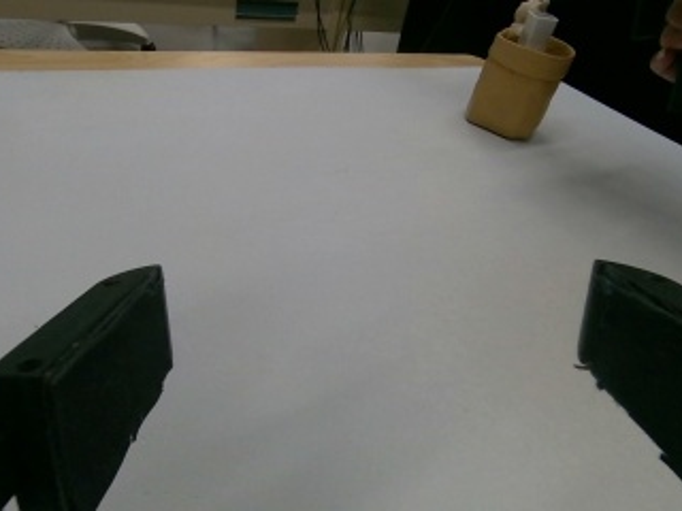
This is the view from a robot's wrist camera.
Question: Estimate how far the spot at (335, 47) lies from the spot at (642, 182) in the physical scene.
[A] 96.0cm [B] 290.6cm [C] 200.9cm [D] 138.8cm
Answer: D

Question: Estimate how far the spot at (47, 167) lies from the spot at (248, 22) in the physical scene.
[A] 136.6cm [B] 73.4cm
Answer: A

Question: Estimate how far the spot at (141, 141) lies from the spot at (69, 81) in the physical scene.
[A] 9.7cm [B] 15.9cm
Answer: A

Question: what depth is the spot at (69, 81) at
[A] 15.2cm [B] 71.1cm [C] 32.9cm
Answer: C

Question: closer one? the spot at (141, 141) / the spot at (303, 62)
[A] the spot at (303, 62) [B] the spot at (141, 141)
Answer: B

Question: Tell me the distance from the viewpoint to the spot at (248, 22).
[A] 210.7cm [B] 143.1cm
Answer: B

Question: Depth check: is the spot at (642, 182) in front of the spot at (335, 47) from the camera's point of view?
[A] Yes [B] No
Answer: A

